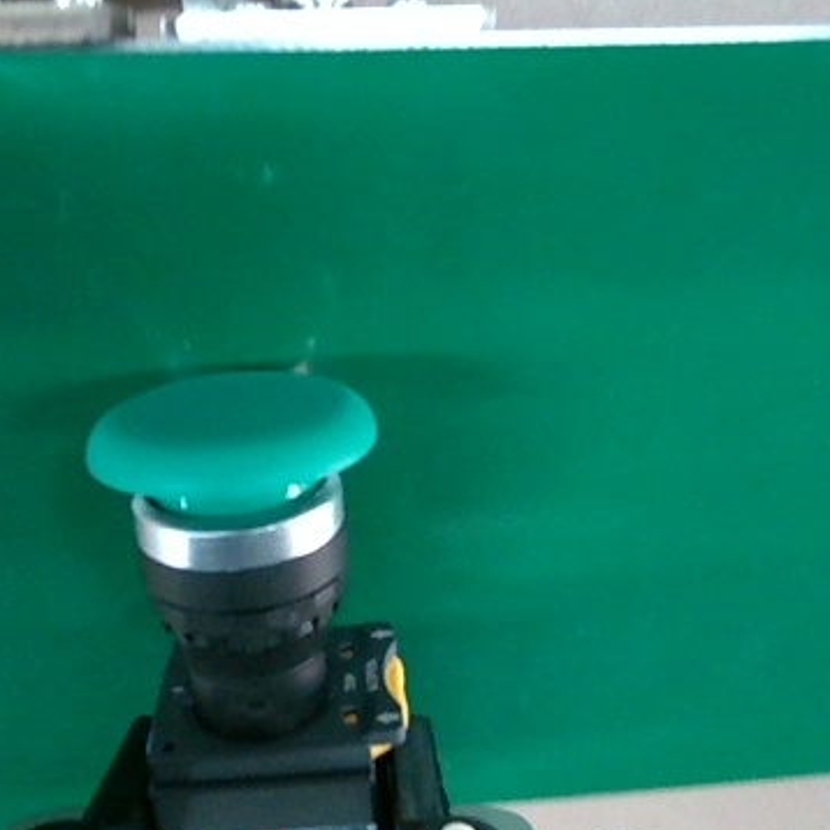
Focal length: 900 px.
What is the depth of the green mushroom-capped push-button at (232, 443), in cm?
12.8
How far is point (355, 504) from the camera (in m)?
0.16
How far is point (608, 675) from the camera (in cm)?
17.9
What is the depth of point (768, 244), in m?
0.15
